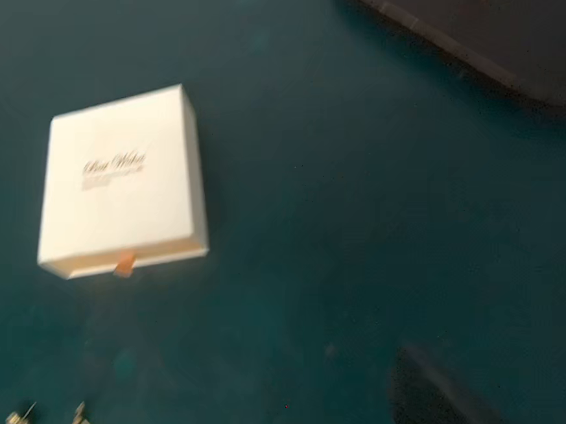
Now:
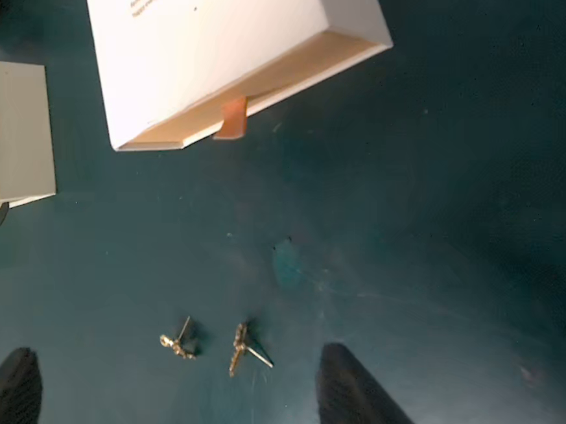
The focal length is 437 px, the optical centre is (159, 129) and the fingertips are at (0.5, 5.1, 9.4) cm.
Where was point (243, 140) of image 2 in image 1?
[125, 279]
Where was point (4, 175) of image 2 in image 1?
out of view
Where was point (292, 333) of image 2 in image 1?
[115, 412]
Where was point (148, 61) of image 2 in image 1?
[83, 217]
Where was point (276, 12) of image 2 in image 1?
[167, 218]
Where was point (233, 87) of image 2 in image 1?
[132, 247]
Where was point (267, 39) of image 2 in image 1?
[158, 229]
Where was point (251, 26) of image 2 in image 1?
[152, 220]
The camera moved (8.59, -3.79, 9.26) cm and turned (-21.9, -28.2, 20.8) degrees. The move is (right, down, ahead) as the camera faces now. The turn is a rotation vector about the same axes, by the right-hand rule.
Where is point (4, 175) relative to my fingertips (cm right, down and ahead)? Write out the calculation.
Match in image 1: out of view, so can't triangulate
Depth: about 25.5 cm
Right of the camera: about -9.0 cm
Down from the camera: about 2.5 cm
Offset = (right, down, depth) - fingertips = (-9.0, 2.5, 25.5) - (0.5, 5.1, 9.4) = (-9.5, -2.6, 16.1) cm
Would the fingertips close on that exact spot? no
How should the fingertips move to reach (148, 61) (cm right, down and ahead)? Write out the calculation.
Match in image 1: (83, 217)
Lens distortion: small
Without the rotation = (83, 217) rotated by (21.9, 28.2, -20.8) degrees = (308, 29)
Shift in x = 308 - 148 = 160 px
Pixels from centre = 308 - 159 = 149 px
Depth = (focal length * move right - pixels from centre * move ahead) / shift = (437 * 8.59 - 149 * 9.26) / 160 = (3753.83 - 1379.74) / 160 = 2374.09 / 160 = 14.8 cm
Right of the camera = (x - centre x) * depth / focal length = (148 - 159) * 14.8 / 437 = -0.4 cm
Down from the camera = (y - centre y) * depth / focal length = (61 - 129) * 14.8 / 437 = -2.3 cm
Offset = (right, down, depth) - fingertips = (-0.4, -2.3, 14.8) - (0.5, 5.1, 9.4) = (-0.9, -7.4, 5.4) cm
Would the fingertips close on that exact spot? no
